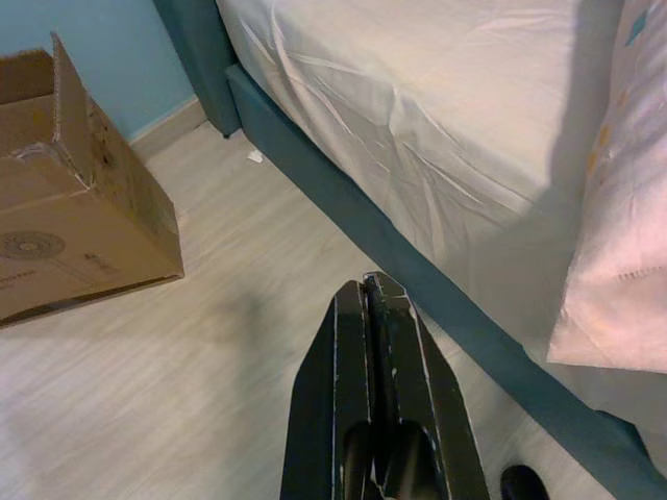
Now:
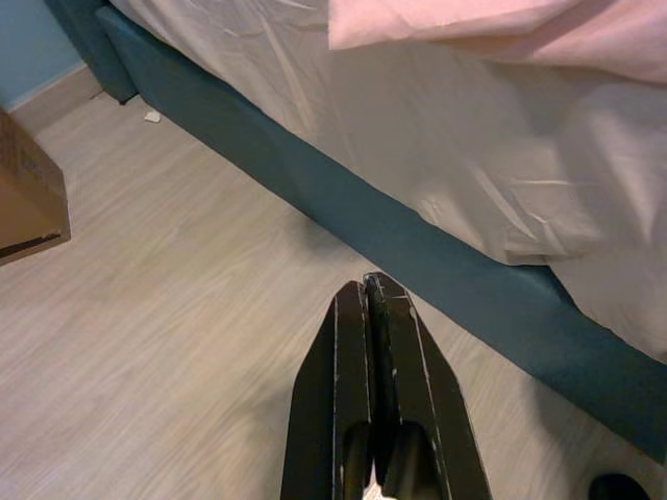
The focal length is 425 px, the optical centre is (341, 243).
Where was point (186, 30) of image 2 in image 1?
[333, 141]
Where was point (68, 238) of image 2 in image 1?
[182, 275]
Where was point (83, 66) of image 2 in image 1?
[196, 100]
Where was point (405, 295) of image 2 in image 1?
on the gripper
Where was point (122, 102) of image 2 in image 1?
[226, 136]
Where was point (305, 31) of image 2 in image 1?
[467, 210]
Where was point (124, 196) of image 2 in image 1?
[231, 238]
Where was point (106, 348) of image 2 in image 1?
[220, 388]
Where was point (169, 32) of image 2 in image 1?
[313, 133]
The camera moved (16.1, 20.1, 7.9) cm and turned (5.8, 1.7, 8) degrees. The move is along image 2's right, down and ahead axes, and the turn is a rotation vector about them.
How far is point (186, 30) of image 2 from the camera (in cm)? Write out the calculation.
Same point in image 1: (333, 141)
Lens distortion: small
Without the rotation = (333, 141) rotated by (-5.8, -1.7, -8) degrees = (310, 188)
Disparity in y = 188 - 30 = 158 px
Pixels from centre = 188 - 243 = -55 px
Depth = (focal length * move down - pixels from centre * move ahead) / disparity = (425 * 20.1 - (-55) * 7.9) / 158 = (8542.5 - (-434.5)) / 158 = 8977 / 158 = 56.8 cm
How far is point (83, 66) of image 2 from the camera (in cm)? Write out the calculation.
Same point in image 1: (196, 100)
Lens distortion: small
Without the rotation = (196, 100) rotated by (-5.8, -1.7, -8) degrees = (170, 167)
Disparity in y = 167 - 66 = 101 px
Pixels from centre = 167 - 243 = -76 px
Depth = (focal length * move down - pixels from centre * move ahead) / disparity = (425 * 20.1 - (-76) * 7.9) / 101 = (8542.5 - (-600.4)) / 101 = 9142.9 / 101 = 90.5 cm
